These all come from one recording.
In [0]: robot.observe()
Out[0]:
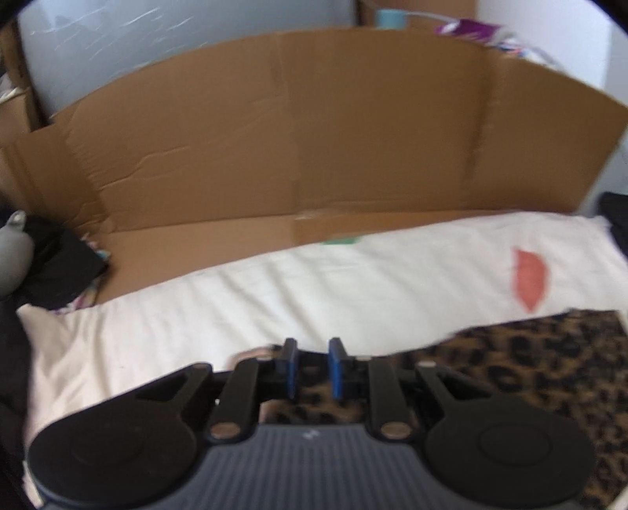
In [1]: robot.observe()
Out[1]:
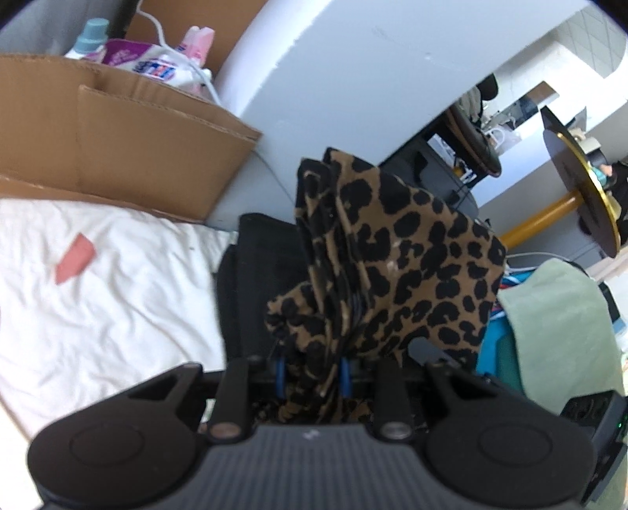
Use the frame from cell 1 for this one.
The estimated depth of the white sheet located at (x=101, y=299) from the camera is 12.0 inches.
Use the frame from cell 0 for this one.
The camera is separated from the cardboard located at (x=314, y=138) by 11.1 inches.
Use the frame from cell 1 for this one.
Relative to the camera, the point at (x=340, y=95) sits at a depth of 13.7 inches.
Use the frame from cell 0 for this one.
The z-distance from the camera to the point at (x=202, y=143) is 10.7 inches.
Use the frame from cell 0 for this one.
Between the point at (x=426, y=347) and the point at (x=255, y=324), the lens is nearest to the point at (x=426, y=347).
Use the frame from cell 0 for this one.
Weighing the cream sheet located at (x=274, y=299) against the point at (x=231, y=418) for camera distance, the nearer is the point at (x=231, y=418).
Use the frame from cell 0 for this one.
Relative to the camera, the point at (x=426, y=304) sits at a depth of 10.0 inches.
